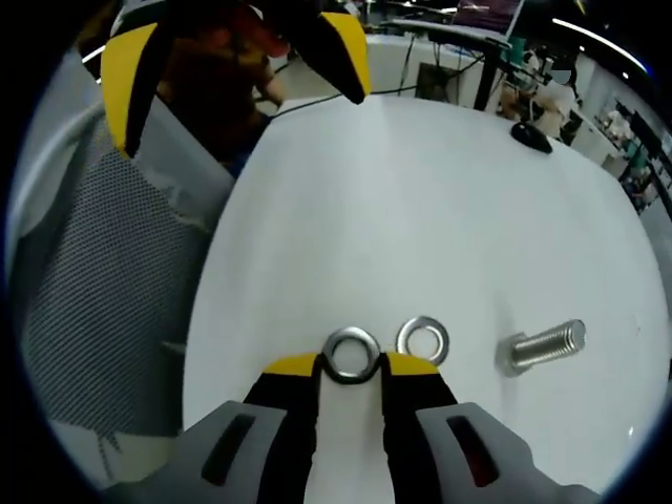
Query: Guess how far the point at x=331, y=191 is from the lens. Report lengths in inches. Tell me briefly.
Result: Close to 7.9in.
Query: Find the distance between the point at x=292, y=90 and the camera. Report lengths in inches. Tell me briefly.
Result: Roughly 98.1in.
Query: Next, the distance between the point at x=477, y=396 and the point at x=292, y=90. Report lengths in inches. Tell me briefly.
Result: Approximately 139.0in.
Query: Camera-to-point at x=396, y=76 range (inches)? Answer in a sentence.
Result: The depth is 54.6in.
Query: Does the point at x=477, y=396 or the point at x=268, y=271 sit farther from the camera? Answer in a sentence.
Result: The point at x=268, y=271 is farther.
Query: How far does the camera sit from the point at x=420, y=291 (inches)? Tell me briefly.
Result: Looks like 5.8in.
